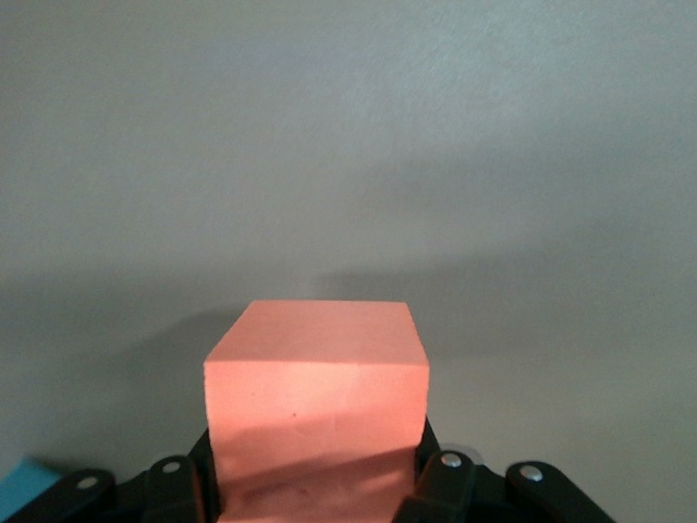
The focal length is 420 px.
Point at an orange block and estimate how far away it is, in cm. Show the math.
Position in the image: (318, 384)
Opposite edges: (207, 411), (425, 411)
Size in pixels = 425 − 207 = 218 px
Real size ≈ 6.1 cm
Distance = focal length × real size ÷ size in pixels = 420 × 6.1 ÷ 218 = 11.8 cm
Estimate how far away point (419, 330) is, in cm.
24.8
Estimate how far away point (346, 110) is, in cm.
21.7
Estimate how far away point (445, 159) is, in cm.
23.0
